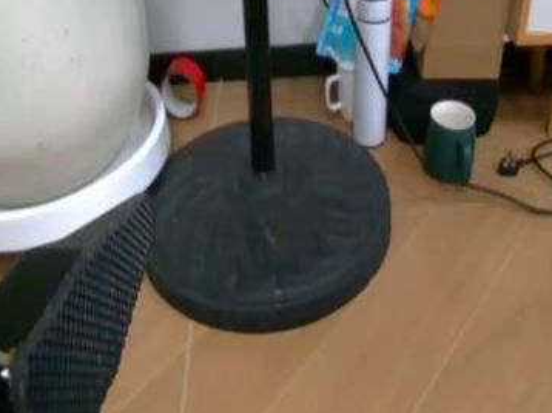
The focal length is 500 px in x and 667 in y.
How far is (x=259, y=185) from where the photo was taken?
839 millimetres

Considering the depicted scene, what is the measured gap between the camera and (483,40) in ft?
2.962

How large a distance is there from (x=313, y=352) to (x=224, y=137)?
0.402 m

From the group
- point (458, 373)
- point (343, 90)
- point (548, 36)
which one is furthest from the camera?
point (343, 90)

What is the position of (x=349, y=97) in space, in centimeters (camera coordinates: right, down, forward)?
(15.6, -17.2, 104.0)

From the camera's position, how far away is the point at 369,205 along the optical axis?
81.8 cm

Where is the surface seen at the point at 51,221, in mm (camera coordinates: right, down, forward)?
(-333, 16, 765)

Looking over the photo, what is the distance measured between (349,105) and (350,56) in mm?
77

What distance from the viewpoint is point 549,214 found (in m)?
0.839

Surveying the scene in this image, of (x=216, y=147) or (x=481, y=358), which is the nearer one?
(x=481, y=358)

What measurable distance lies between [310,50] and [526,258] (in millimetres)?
649

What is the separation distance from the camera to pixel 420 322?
0.706m

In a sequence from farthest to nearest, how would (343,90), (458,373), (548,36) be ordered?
(343,90)
(548,36)
(458,373)

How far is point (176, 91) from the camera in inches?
47.25

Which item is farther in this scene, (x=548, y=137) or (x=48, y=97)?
(x=548, y=137)

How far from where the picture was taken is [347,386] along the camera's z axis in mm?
650

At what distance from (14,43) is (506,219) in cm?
77.6

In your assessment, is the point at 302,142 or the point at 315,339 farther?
the point at 302,142

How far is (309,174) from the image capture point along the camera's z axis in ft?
2.823

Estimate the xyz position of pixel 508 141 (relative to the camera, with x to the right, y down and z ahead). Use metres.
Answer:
(0.479, -0.101, 0.990)

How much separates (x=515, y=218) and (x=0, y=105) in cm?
80.3

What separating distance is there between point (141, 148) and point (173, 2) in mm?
434

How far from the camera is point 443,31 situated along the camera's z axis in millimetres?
902
